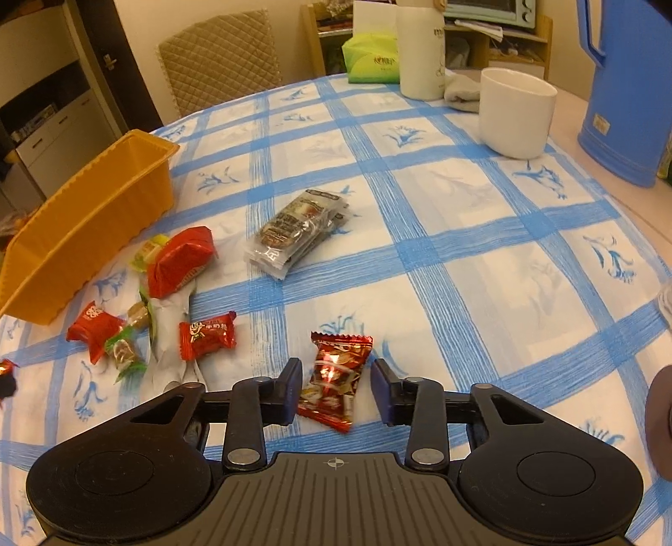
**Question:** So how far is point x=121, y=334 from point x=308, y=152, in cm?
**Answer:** Around 26.1 cm.

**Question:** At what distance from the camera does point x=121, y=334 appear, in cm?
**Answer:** Around 19.7 cm.

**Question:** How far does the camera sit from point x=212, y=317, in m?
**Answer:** Around 0.192 m.

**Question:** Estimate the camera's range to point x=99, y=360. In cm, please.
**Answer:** Around 20.3 cm.

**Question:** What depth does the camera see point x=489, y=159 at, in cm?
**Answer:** Around 27.5 cm.

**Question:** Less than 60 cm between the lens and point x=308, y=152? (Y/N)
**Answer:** Y.

